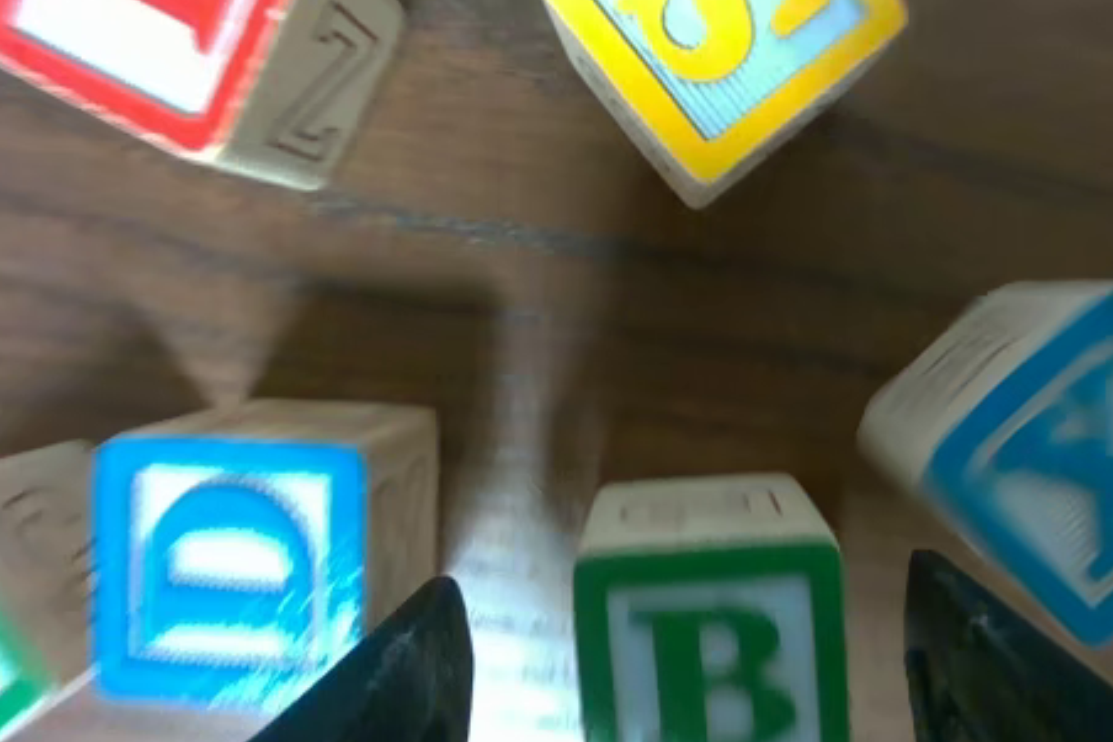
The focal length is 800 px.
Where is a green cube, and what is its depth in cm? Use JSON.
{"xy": [707, 570], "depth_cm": 8.8}
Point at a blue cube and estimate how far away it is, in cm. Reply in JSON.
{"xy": [1062, 430], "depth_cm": 8.7}
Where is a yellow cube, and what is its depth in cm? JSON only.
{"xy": [725, 1], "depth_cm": 8.3}
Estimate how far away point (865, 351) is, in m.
0.12
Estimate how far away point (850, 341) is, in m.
0.12
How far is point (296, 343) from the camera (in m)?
0.12
